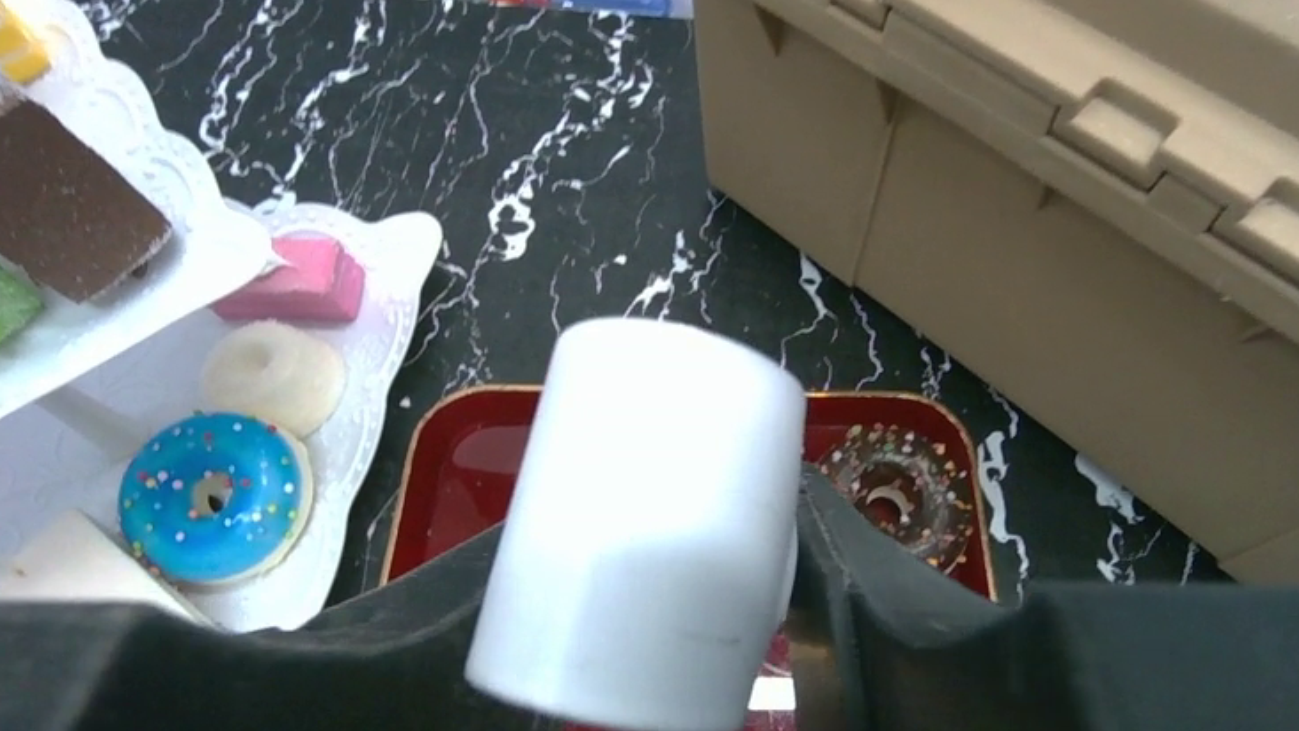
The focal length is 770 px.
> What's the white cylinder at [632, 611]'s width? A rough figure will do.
36 mm wide.
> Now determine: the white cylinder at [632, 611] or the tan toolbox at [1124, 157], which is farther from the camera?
My answer is the tan toolbox.
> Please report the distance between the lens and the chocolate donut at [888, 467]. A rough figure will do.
That's 314 mm.
